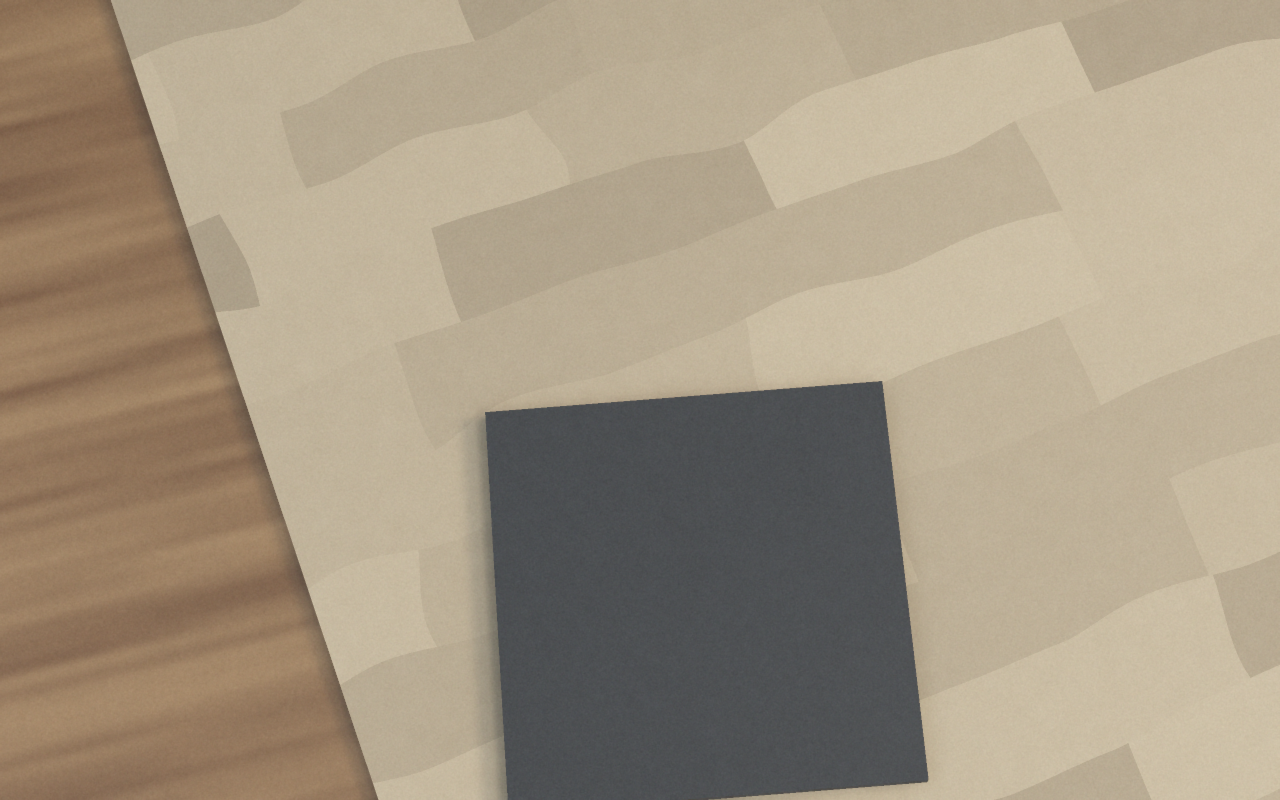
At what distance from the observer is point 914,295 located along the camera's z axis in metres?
0.35

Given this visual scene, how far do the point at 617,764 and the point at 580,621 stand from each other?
2.2 centimetres

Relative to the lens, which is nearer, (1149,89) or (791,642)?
(791,642)

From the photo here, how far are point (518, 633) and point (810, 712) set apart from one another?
0.04 m

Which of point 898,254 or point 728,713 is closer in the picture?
point 728,713

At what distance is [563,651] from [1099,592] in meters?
0.08

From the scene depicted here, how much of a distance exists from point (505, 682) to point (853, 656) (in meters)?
0.05

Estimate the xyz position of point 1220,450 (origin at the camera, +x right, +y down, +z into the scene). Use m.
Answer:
(0.089, 0.008, 0.338)

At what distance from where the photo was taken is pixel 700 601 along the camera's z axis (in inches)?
12.99

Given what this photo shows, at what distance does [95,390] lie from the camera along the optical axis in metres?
0.35

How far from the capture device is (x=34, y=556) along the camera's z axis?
0.34m

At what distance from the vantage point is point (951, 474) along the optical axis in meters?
0.34

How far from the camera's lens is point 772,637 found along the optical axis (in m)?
0.33

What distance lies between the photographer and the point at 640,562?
33.2 cm

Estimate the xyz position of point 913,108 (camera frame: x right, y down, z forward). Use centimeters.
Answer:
(4.4, -4.7, 35.7)

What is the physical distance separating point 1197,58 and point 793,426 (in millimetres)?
92

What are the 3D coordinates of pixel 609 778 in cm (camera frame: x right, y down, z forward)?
(-0.4, 5.5, 32.2)

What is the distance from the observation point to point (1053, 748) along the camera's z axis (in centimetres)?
32.5

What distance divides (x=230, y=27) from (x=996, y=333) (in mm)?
135

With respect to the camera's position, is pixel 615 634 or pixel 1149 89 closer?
pixel 615 634

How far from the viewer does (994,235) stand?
0.35 meters
